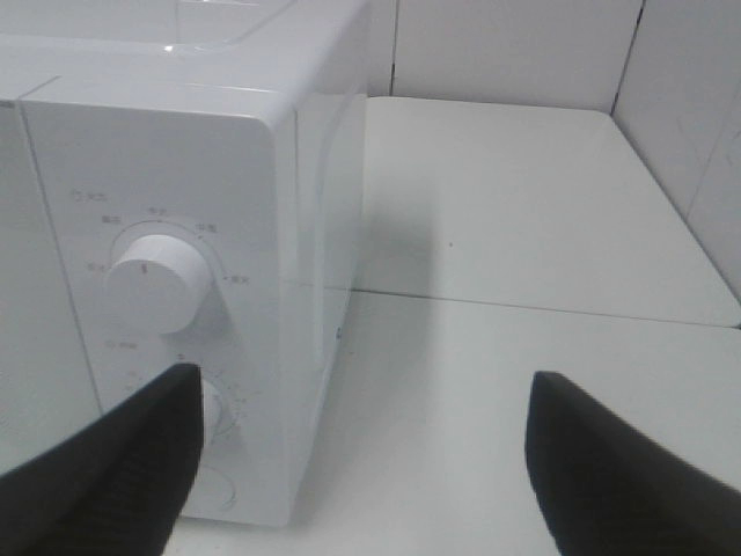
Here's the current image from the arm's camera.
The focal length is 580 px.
Q1. distance from camera to the microwave at (181, 136)?
[A] 4 centimeters
[B] 21 centimeters
[C] 7 centimeters
[D] 12 centimeters
A1. [B]

Q2. distance from camera to the round button at (158, 284)?
[A] 47 centimeters
[B] 11 centimeters
[C] 99 centimeters
[D] 23 centimeters
A2. [D]

Q3. Determine the physical width of the round button at (158, 284).
[A] 5 centimeters
[B] 3 centimeters
A3. [B]

